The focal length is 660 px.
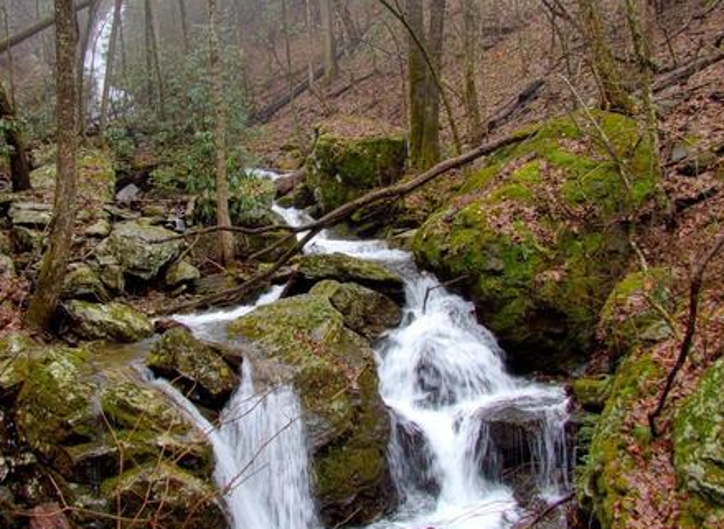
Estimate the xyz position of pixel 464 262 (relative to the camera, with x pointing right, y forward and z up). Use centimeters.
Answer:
(127, 855, 4)

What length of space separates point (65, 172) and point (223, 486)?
13.6 ft

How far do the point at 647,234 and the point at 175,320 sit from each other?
6.15 metres

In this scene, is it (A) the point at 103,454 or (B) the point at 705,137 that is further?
(B) the point at 705,137

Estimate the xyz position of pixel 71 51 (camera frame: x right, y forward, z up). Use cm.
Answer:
(-351, 765, 257)

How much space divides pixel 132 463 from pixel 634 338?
4792mm

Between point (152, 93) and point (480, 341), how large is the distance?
12.6 metres

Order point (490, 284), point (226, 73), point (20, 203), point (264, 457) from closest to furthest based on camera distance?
point (264, 457) < point (490, 284) < point (20, 203) < point (226, 73)

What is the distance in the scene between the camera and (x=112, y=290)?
990 centimetres

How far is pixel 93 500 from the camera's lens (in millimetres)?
5682

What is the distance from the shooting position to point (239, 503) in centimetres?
660

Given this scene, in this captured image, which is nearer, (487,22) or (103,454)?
(103,454)

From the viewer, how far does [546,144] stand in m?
9.50

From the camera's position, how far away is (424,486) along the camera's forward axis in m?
7.30

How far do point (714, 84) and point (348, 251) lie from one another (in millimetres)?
6234

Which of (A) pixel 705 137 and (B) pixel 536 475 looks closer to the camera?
(B) pixel 536 475

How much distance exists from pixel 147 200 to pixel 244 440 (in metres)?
9.26

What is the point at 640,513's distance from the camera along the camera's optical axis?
489 centimetres

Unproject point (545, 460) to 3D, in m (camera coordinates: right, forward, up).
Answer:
(1.84, 7.07, -1.98)

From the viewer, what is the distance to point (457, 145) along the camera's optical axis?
1126 centimetres

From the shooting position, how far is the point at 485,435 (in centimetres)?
738

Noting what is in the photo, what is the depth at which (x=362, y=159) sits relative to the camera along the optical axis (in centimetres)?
1284

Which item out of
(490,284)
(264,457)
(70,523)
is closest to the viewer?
(70,523)
